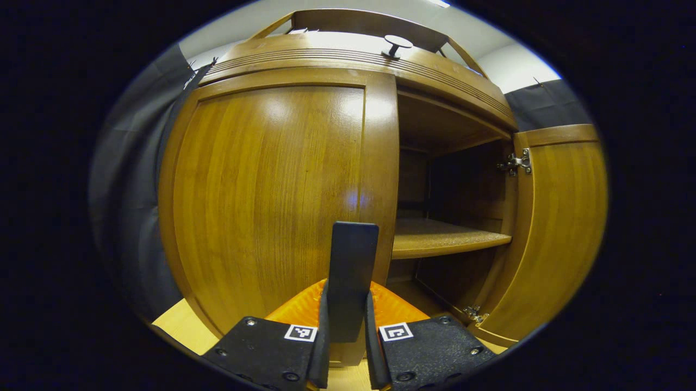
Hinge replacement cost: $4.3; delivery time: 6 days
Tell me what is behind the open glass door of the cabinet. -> The cabinet's open door is made of wood, not glass.
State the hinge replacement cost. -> $4.3
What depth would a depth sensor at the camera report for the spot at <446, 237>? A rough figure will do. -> 24 centimeters
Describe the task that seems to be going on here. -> A gripper holding a flat dark object seems to be working at a wooden cabinet, perhaps to put the object inside.
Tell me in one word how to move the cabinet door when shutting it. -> Gently
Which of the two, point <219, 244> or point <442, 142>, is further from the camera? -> point <442, 142>
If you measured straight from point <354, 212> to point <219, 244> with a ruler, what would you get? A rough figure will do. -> 14 centimeters
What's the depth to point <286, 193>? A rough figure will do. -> 14 centimeters
